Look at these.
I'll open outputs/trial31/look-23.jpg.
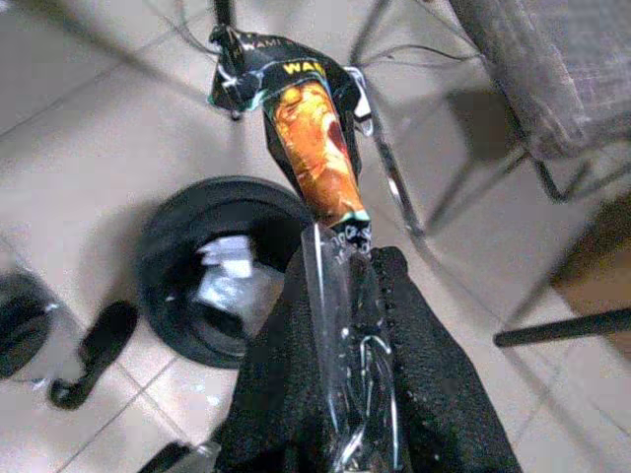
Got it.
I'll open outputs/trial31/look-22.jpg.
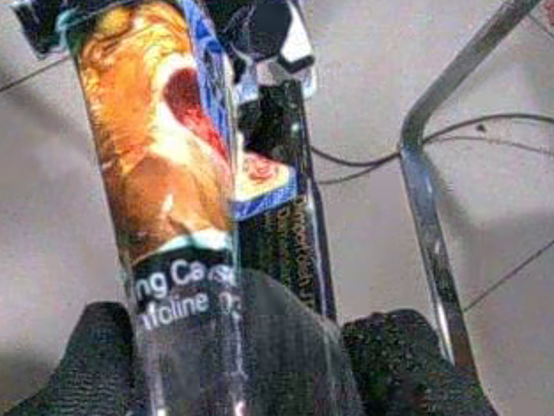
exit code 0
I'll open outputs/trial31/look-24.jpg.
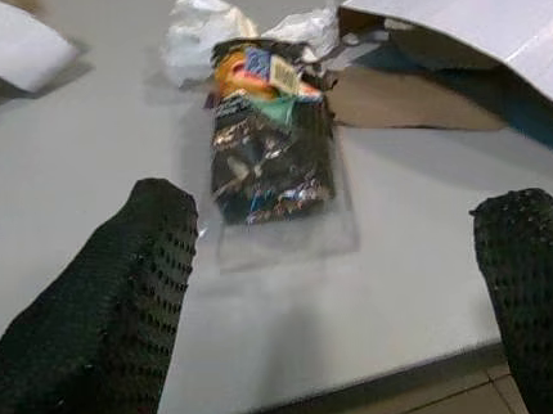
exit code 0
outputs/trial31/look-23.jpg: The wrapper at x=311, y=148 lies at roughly 11 cm from the camera.
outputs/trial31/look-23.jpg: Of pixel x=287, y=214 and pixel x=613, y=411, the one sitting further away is pixel x=613, y=411.
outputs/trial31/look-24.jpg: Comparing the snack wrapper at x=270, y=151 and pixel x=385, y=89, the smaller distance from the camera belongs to the snack wrapper at x=270, y=151.
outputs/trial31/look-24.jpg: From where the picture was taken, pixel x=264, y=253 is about 20 cm away.
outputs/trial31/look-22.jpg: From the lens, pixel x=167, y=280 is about 7 cm away.
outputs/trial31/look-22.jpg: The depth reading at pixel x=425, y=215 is 85 cm.
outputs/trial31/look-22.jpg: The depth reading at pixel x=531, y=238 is 88 cm.
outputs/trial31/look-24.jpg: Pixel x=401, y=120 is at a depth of 25 cm.
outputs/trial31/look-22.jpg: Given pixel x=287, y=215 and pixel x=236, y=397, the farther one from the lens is pixel x=287, y=215.
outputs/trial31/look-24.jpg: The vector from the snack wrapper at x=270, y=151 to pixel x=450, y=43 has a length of 12 cm.
